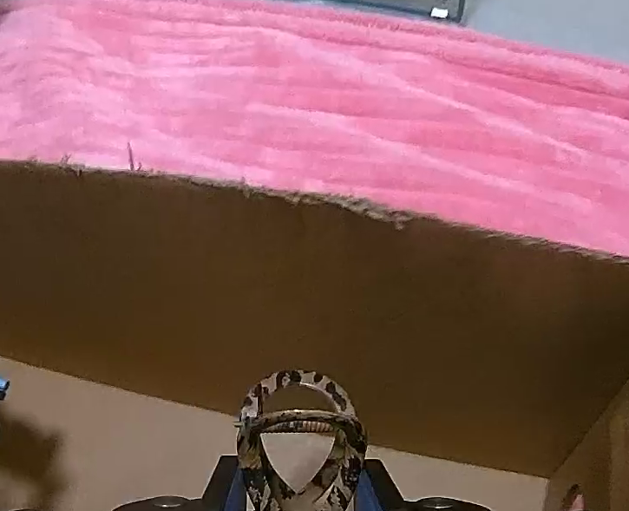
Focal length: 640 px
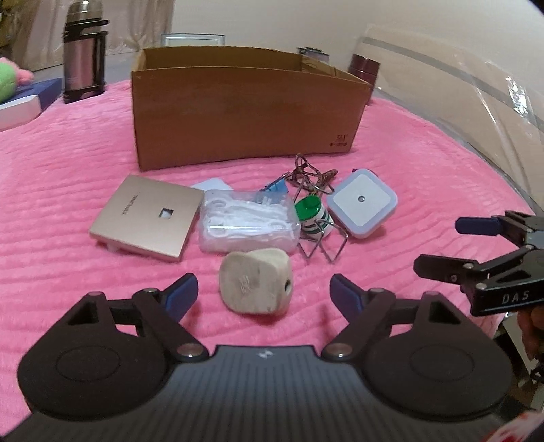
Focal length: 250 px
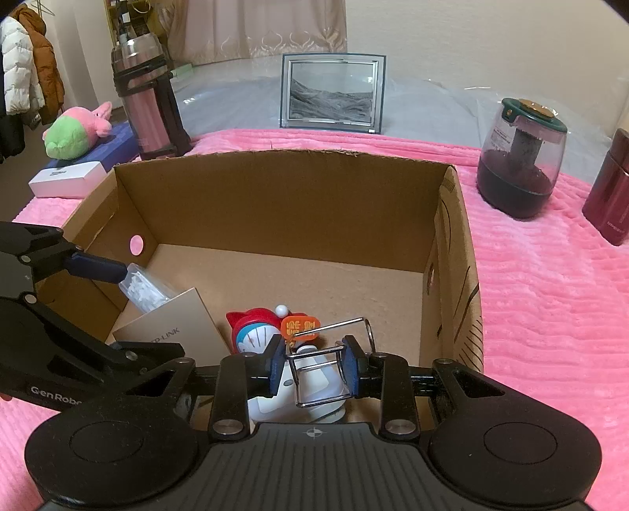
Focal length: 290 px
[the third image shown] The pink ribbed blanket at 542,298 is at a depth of 9.7 inches.
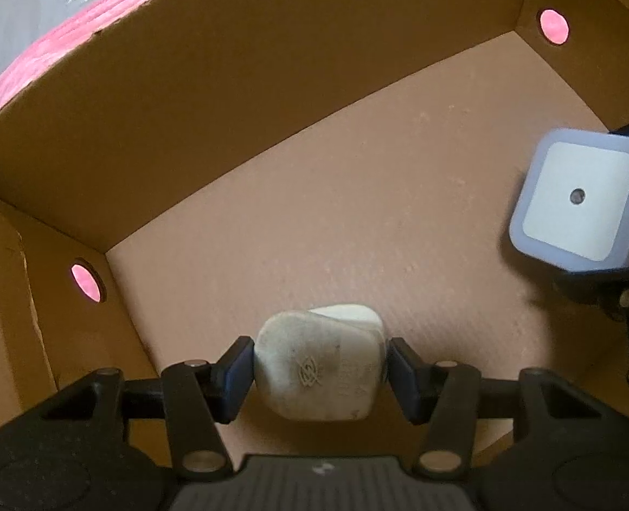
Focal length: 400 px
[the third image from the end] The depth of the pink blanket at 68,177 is 9.8 inches.
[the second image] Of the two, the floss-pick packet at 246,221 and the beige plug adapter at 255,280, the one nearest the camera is the beige plug adapter.
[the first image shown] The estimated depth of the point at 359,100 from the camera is 14.8 inches.
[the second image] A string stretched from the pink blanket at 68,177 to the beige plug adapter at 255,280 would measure 10.8 inches.
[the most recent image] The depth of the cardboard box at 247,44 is 6.2 inches.
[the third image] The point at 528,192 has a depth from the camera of 12.1 inches.
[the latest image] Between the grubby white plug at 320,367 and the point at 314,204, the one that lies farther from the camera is the point at 314,204.
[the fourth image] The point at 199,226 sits 9.0 inches from the camera.
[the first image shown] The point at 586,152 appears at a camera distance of 14.0 inches.
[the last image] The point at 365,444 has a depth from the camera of 7.3 inches.
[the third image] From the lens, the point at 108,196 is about 9.8 inches away.
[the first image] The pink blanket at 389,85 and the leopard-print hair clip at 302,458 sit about 11.6 inches from each other.
